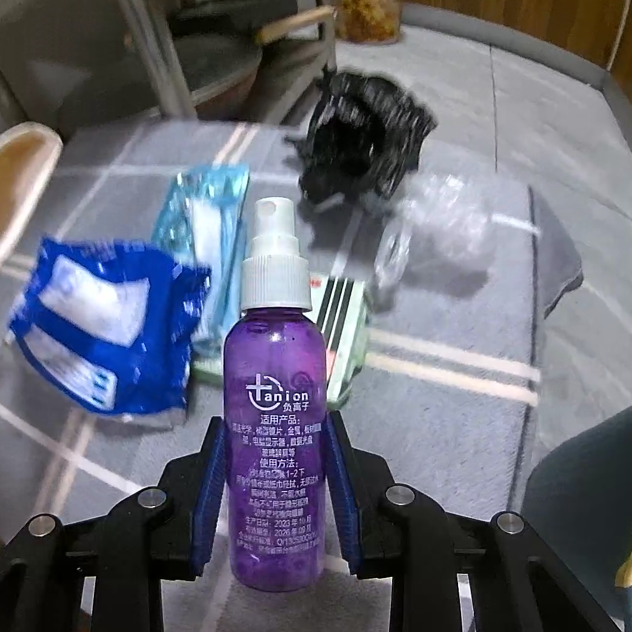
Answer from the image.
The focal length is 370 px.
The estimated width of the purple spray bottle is 3.0 cm.
